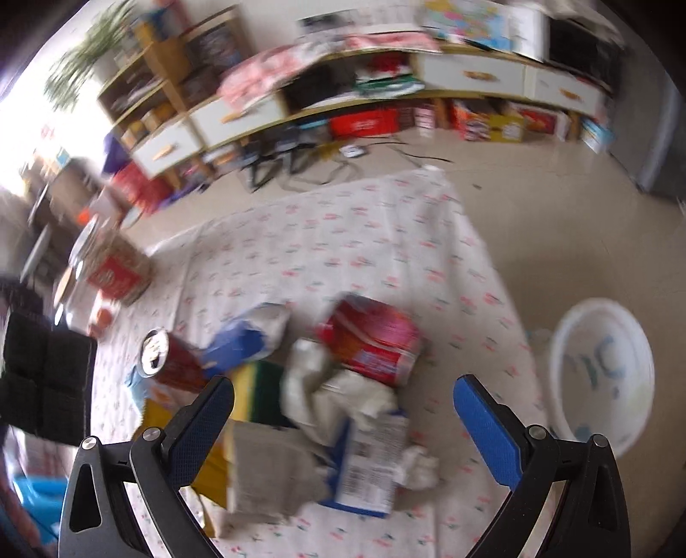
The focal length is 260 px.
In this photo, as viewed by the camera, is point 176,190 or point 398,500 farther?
point 176,190

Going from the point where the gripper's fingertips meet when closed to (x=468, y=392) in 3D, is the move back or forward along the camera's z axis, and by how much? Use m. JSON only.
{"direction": "back", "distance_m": 0.037}

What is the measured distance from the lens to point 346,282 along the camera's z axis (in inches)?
10.77

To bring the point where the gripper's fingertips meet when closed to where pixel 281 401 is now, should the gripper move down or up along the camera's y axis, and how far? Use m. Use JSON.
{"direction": "down", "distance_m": 0.038}

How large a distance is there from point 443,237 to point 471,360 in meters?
0.141

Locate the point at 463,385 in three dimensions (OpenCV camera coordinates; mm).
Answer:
(49, 34, 98)

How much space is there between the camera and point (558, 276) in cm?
53.0

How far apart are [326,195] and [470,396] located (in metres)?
0.321

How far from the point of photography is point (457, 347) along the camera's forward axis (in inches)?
8.63

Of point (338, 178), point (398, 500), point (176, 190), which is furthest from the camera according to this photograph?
point (176, 190)

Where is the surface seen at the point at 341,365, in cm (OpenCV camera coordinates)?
(-0.3, 4.9, 20.1)

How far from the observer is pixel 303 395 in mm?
178

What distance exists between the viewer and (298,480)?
0.503 ft

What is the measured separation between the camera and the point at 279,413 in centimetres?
18.0

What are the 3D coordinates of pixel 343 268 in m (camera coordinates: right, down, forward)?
(-0.001, -0.036, 0.283)

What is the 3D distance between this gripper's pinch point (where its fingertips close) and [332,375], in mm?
67

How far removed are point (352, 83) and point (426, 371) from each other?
3.661 feet

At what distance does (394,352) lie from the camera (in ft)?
0.619

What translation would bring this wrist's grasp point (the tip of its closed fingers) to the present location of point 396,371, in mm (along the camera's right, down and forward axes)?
(35, 12, 51)

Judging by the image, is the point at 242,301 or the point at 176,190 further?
the point at 176,190

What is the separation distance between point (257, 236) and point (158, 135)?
1033 mm

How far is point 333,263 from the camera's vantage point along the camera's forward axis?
0.288m

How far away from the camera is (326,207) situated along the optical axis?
0.332 metres

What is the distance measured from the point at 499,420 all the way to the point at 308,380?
14.0cm

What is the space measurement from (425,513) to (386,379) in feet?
0.407

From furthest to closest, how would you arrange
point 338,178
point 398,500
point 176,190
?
point 176,190, point 338,178, point 398,500

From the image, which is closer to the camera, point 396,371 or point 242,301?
point 396,371
